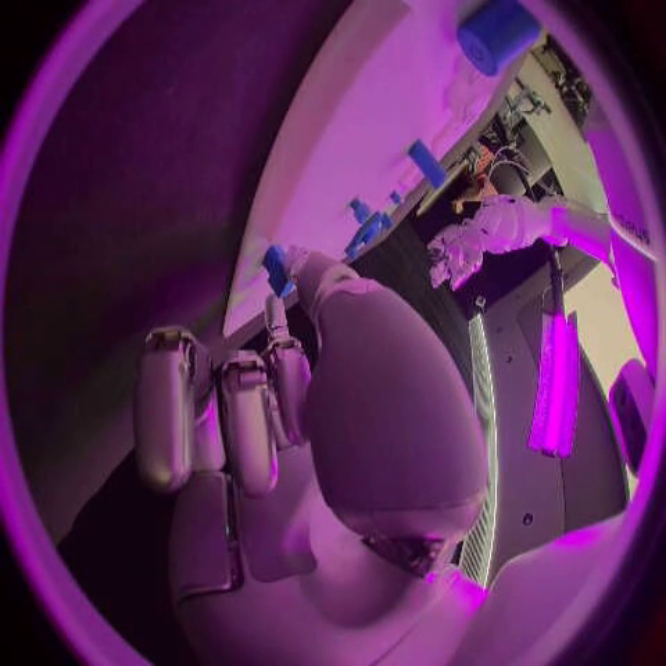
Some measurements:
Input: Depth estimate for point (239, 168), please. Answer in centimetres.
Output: The distance between the lens and point (239, 168) is 6.2 centimetres.
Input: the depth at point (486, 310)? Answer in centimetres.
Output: Relative to the camera, point (486, 310) sits at a depth of 221.3 centimetres.
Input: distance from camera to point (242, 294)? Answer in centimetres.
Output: From where the picture was taken, point (242, 294) is about 14.0 centimetres away.
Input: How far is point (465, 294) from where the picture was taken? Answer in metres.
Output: Relative to the camera, point (465, 294) sits at a depth of 2.250 metres.
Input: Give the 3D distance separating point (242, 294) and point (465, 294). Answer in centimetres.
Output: Taking depth into account, point (242, 294) and point (465, 294) are 296.5 centimetres apart.
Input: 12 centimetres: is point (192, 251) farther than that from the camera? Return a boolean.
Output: False
